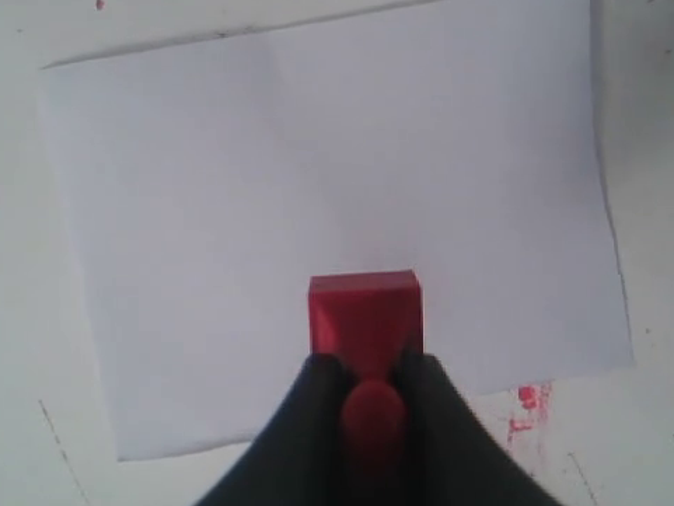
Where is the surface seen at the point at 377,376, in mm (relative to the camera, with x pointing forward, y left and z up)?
(116, -7, -20)

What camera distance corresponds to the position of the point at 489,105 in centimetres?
18.0

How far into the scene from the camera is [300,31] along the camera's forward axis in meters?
0.18

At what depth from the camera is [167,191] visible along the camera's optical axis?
0.605 feet

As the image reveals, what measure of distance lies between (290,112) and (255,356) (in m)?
0.07

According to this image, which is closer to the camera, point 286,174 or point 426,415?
point 426,415

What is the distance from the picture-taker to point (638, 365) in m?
0.19

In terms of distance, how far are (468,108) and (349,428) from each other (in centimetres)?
10.6

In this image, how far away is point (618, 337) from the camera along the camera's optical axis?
0.19 meters

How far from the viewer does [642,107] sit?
18.0 cm

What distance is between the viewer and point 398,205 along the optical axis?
184 mm

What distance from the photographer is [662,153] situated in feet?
0.59

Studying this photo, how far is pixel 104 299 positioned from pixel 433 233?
0.09m

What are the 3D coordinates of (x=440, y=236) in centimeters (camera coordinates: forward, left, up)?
(18.5, -2.8, 0.5)

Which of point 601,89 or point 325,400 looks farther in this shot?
point 601,89

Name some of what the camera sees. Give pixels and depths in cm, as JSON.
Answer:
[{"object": "white paper", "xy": [334, 154], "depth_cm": 18.2}]

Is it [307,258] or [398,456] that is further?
[307,258]

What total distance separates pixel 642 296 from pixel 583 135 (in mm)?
47
